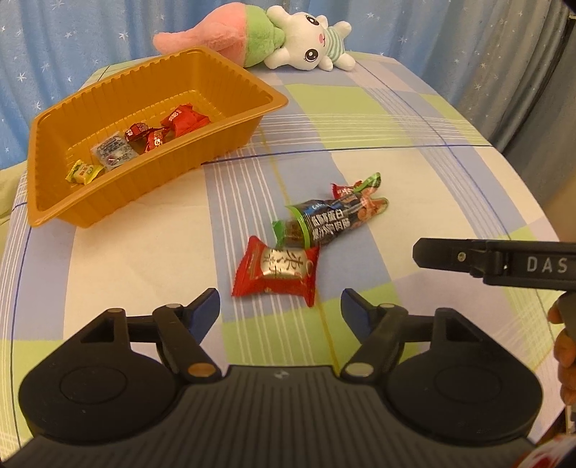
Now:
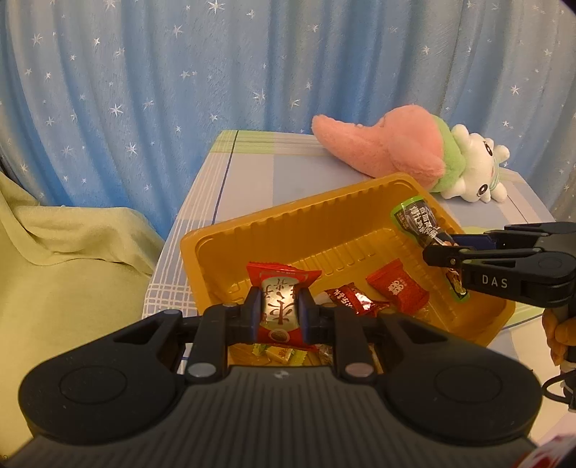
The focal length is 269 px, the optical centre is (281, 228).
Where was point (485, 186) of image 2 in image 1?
[313, 51]
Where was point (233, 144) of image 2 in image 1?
[102, 74]
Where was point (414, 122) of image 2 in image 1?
[222, 12]
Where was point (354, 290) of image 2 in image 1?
[139, 126]
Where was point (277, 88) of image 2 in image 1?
[137, 26]
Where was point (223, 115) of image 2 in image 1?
[101, 58]
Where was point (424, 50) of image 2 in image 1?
out of view
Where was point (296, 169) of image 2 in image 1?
hidden
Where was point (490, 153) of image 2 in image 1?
[315, 23]
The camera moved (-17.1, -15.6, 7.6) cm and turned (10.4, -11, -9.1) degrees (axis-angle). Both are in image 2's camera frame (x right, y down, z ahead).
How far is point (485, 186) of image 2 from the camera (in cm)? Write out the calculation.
In image 1: (313, 51)
Lens distortion: too large to triangulate
Estimated depth ≈ 36.8 cm
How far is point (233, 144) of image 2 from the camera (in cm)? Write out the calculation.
In image 1: (102, 74)
Lens distortion: too large to triangulate
Estimated depth ≈ 49.1 cm
